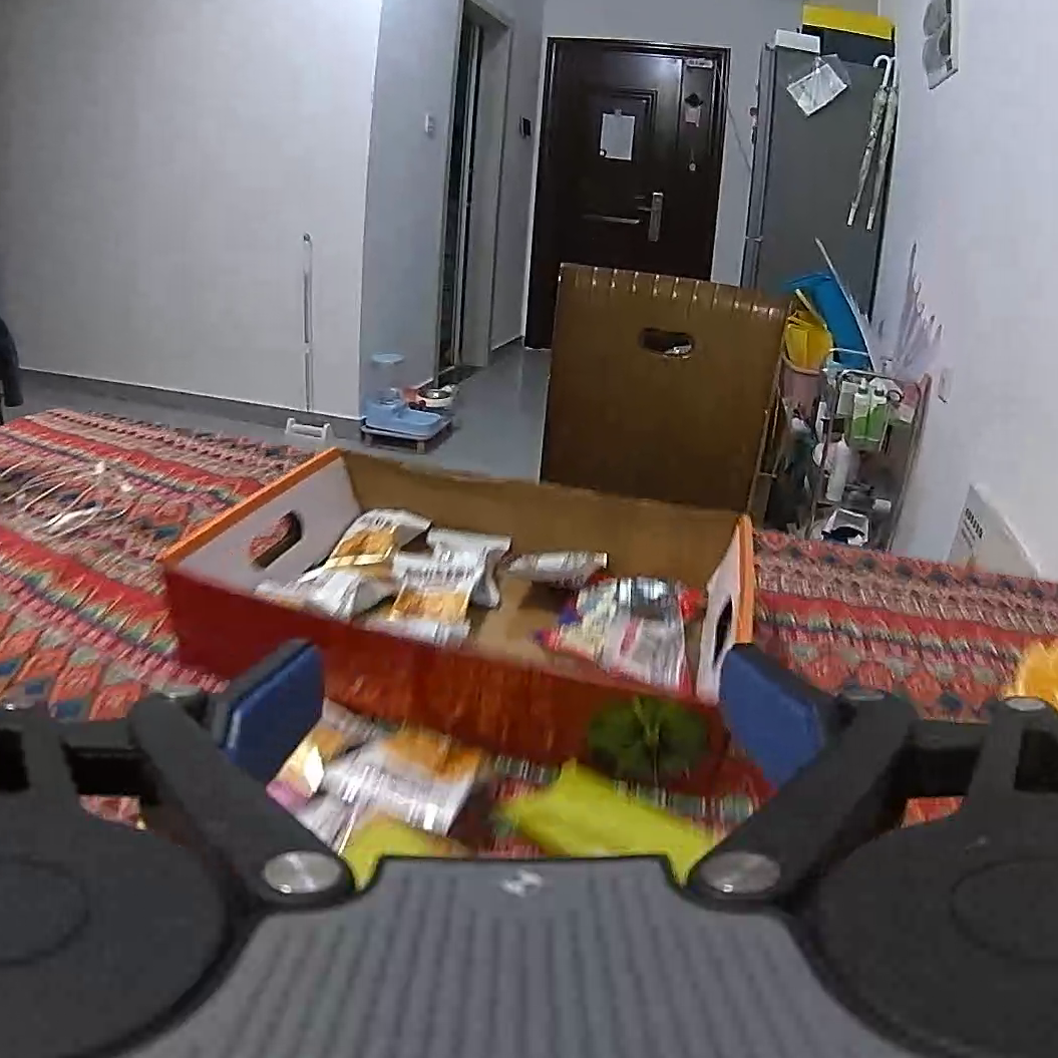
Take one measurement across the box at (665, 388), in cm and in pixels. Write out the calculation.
Physical span ≈ 38.5 cm
Endpoints: (550, 373), (777, 404)
Apparent span = √((777 − 550)² + (404 − 373)²) = 229 px
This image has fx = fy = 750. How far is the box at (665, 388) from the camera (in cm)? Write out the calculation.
Distance = focal length × physical span / apparent span = 750 × 38.5 / 229 = 126.1 cm
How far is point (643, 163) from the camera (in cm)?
444.7
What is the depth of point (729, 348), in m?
1.190
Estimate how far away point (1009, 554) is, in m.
1.085
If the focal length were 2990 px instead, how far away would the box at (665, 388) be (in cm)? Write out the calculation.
Distance = focal length × physical span / apparent span = 2990 × 38.5 / 229 = 502.7 cm
